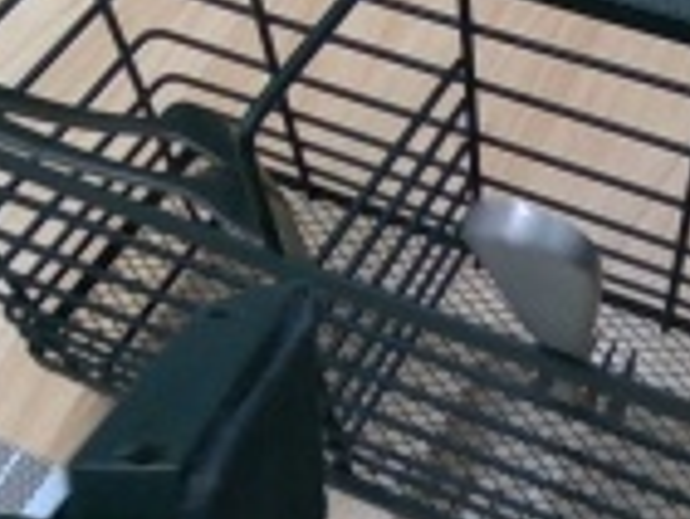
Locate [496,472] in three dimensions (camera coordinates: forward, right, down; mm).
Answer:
(286, 42, 58)

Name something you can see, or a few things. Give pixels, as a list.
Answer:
- wire basket (482, 252)

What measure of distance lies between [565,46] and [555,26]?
1.1cm

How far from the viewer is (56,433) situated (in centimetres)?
32.0

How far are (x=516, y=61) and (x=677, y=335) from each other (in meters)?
0.127

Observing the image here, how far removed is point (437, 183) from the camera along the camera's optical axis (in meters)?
0.334

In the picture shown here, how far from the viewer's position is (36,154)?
0.765ft

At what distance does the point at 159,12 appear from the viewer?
0.423 m

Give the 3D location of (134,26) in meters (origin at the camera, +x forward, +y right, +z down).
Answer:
(0.420, -0.074, -0.083)

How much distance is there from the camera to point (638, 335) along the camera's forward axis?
0.306 m

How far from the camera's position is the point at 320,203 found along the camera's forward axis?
13.74 inches

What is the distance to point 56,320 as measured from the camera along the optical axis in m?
0.304

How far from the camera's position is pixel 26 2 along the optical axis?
43.7cm
